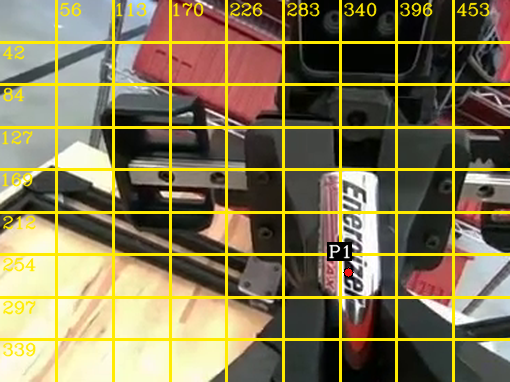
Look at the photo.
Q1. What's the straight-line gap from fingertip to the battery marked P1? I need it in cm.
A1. 1.7

